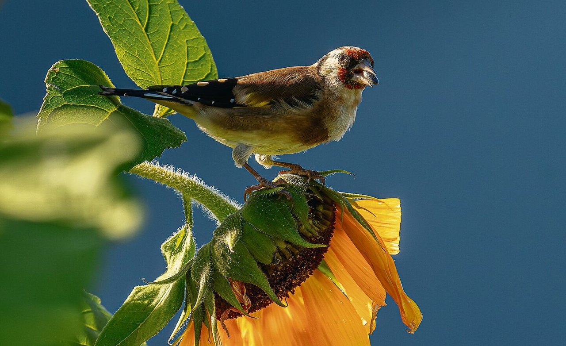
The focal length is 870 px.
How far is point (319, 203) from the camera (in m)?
0.357
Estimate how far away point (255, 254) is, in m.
0.328
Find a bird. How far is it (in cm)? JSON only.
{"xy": [273, 109], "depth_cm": 41.2}
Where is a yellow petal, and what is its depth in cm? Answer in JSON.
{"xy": [380, 266], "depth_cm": 34.7}
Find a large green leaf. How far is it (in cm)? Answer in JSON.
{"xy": [101, 109], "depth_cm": 31.1}
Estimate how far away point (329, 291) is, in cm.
37.3
